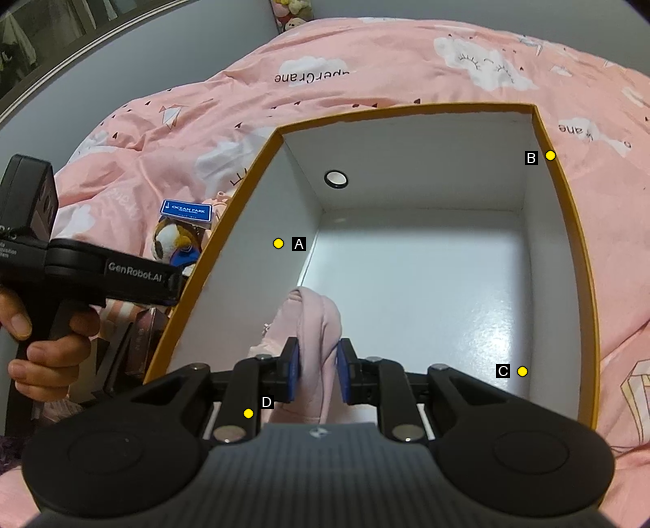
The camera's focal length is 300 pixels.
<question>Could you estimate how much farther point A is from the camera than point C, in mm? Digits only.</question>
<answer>92</answer>
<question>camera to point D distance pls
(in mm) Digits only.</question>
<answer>63</answer>
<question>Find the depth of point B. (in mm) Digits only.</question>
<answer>131</answer>
